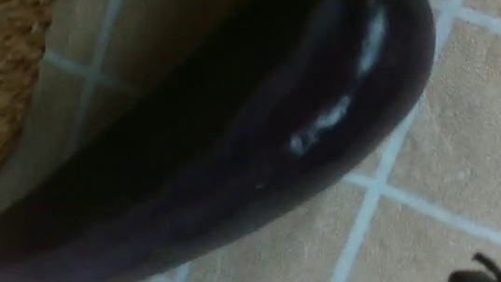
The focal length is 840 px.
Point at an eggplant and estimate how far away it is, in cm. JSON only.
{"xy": [287, 94], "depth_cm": 16.0}
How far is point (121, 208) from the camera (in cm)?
17.4
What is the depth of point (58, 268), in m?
0.184
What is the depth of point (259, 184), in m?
0.166
